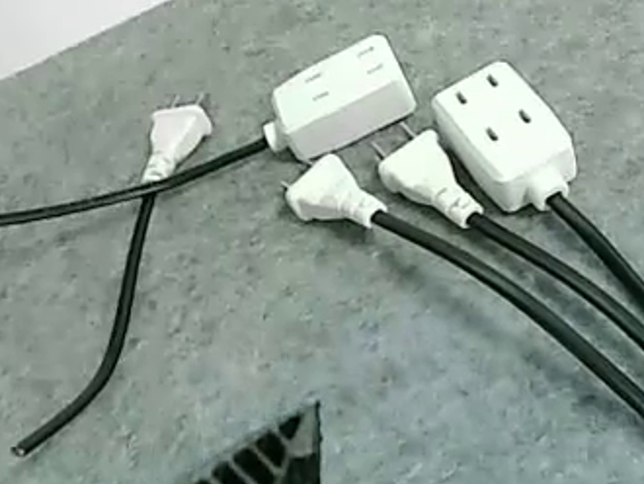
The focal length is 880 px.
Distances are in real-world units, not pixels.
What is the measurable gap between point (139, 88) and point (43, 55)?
0.209 feet

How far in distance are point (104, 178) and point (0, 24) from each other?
5.10 inches

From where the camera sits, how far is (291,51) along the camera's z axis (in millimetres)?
328

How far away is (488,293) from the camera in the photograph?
243 millimetres

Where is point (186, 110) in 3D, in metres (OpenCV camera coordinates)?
(-0.048, -0.046, 0.316)

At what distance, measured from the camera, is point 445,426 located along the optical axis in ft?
0.732

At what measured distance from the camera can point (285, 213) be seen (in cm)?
28.3

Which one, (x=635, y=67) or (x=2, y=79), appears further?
(x=2, y=79)

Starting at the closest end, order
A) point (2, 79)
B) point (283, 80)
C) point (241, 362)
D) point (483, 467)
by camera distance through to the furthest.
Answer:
point (483, 467)
point (241, 362)
point (283, 80)
point (2, 79)

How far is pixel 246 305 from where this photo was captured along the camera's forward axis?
0.870 feet

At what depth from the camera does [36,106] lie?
0.353 m

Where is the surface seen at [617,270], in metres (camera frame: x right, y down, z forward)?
(0.078, 0.007, 0.231)

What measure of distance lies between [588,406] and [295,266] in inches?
3.85

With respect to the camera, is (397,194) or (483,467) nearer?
(483,467)

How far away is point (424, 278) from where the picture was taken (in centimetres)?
25.3

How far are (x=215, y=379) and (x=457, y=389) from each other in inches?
2.78

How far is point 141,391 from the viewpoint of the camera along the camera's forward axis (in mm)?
258

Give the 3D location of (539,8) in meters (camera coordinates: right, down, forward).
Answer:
(0.074, -0.079, 0.305)

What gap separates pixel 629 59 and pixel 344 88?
90mm

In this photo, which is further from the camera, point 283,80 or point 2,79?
point 2,79

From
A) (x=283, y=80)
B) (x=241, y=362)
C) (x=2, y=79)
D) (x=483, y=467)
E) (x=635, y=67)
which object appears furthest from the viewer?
(x=2, y=79)

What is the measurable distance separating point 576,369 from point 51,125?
0.221 meters

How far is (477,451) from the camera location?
216 millimetres
